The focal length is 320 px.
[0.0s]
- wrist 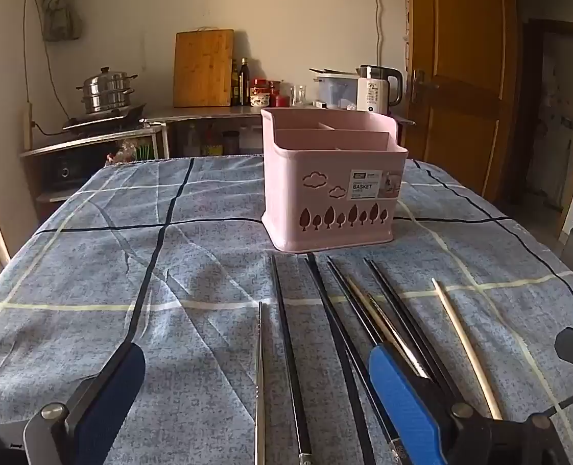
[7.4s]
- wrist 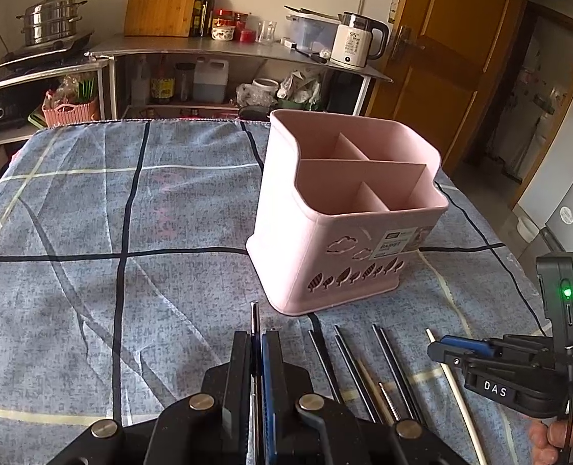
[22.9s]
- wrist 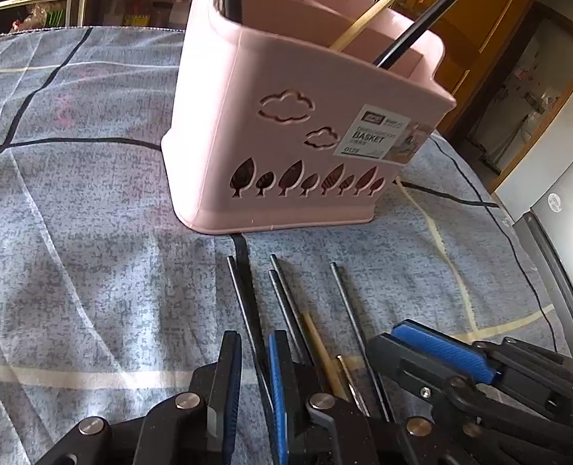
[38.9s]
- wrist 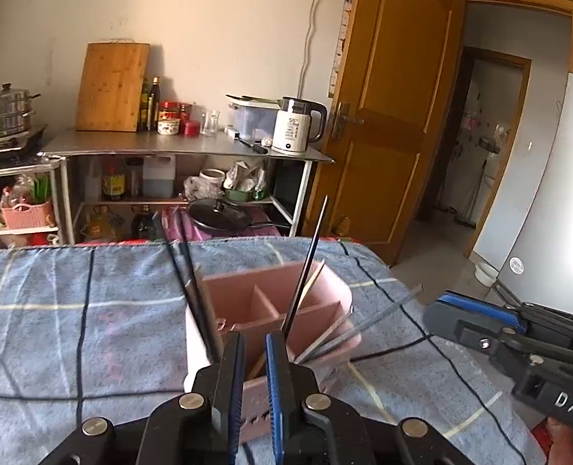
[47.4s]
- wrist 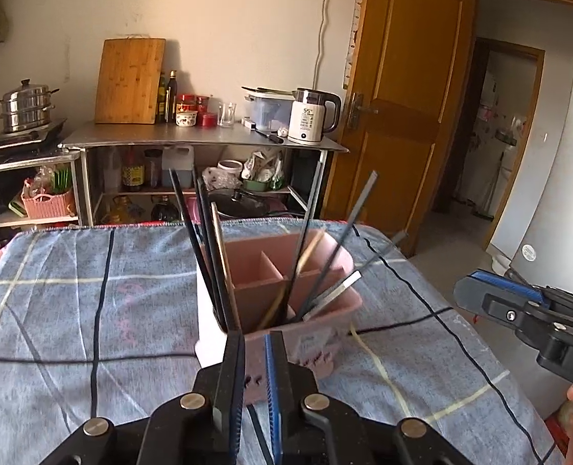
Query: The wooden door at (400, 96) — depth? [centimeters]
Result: 144.2
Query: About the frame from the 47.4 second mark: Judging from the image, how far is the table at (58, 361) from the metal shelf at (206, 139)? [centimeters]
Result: 103.8
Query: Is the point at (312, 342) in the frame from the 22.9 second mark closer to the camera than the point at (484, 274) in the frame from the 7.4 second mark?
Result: Yes.
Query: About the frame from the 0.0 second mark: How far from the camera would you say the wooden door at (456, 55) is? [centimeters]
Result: 126.6
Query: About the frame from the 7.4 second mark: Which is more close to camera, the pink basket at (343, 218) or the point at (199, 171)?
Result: pink basket at (343, 218)
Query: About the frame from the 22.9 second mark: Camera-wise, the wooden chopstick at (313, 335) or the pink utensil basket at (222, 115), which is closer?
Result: pink utensil basket
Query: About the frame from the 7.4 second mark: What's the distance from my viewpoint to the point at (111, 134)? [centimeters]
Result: 41.8
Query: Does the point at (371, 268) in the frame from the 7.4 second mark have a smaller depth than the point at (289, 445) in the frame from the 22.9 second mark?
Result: No.
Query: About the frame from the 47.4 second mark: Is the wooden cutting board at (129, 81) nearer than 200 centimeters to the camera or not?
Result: Yes.
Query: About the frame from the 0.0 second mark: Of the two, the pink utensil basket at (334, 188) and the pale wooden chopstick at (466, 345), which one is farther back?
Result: pink utensil basket
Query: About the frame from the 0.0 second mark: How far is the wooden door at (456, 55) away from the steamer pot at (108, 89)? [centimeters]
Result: 172.0
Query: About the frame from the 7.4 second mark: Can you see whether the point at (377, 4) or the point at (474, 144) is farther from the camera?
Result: point at (474, 144)
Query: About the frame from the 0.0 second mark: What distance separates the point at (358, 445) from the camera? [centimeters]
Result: 15.0
